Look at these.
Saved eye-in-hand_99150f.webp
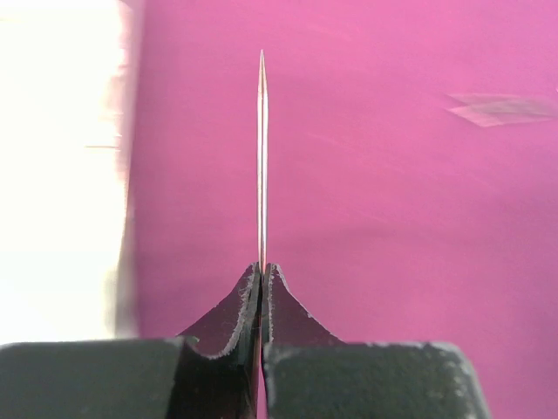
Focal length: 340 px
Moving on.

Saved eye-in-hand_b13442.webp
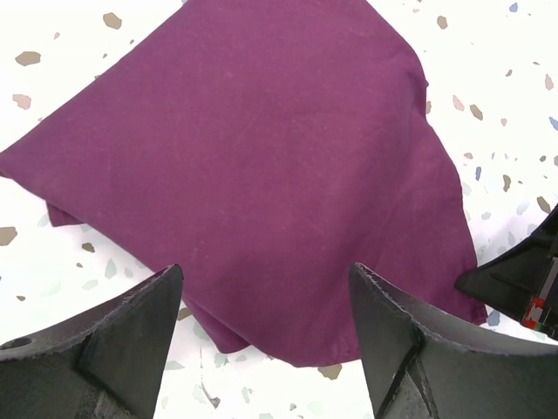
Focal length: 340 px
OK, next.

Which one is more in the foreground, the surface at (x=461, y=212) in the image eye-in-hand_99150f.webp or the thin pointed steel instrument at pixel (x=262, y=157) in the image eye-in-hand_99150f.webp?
The thin pointed steel instrument at pixel (x=262, y=157) in the image eye-in-hand_99150f.webp.
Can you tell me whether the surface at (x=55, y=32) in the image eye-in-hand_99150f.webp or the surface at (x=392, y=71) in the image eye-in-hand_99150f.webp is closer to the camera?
The surface at (x=55, y=32) in the image eye-in-hand_99150f.webp.
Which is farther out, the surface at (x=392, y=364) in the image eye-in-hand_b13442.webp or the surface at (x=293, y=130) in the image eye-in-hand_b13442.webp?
The surface at (x=293, y=130) in the image eye-in-hand_b13442.webp.
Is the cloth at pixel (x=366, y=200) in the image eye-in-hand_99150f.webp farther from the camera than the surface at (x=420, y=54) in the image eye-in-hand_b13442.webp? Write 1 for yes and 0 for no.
0
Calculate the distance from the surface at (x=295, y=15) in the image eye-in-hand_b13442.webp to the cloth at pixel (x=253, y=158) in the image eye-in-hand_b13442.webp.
Around 11.8 cm.
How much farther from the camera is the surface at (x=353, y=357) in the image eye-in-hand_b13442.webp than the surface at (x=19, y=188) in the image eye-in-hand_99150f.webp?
7.7 cm.
